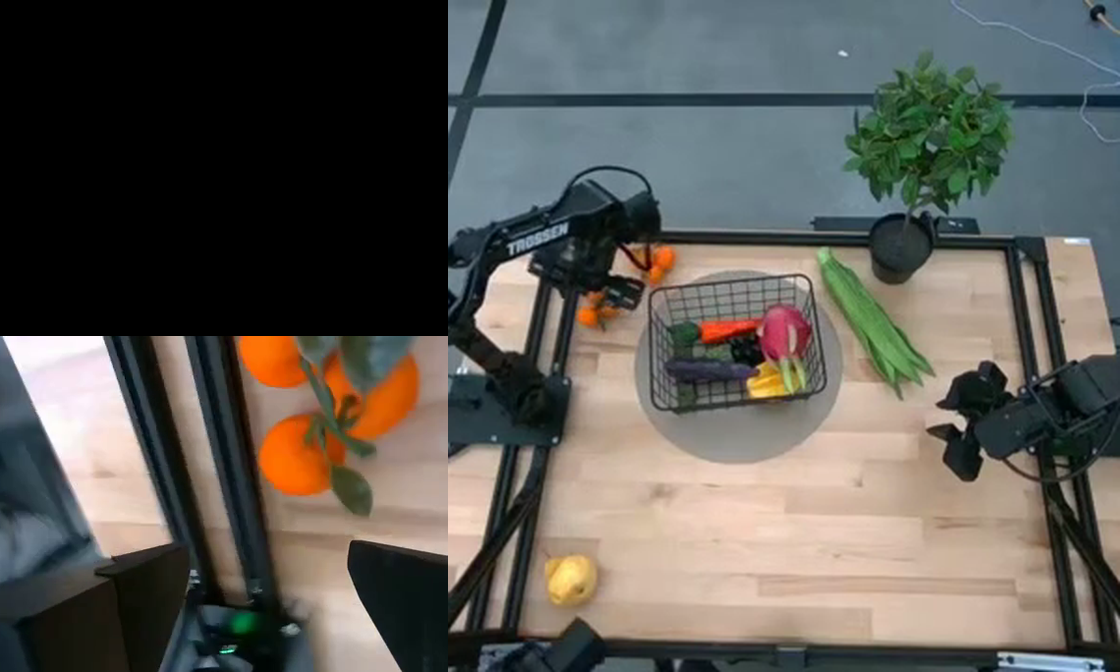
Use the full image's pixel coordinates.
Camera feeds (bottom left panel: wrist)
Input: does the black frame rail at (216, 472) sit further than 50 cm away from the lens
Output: no
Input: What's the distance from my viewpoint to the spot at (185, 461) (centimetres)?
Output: That's 23 cm.
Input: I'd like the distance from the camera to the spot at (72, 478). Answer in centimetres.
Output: Around 30 cm.
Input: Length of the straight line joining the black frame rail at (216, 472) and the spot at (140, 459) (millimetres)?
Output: Somewhere around 70 mm.
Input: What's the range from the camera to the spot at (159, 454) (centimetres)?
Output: Maybe 23 cm.
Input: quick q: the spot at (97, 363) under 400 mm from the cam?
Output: yes
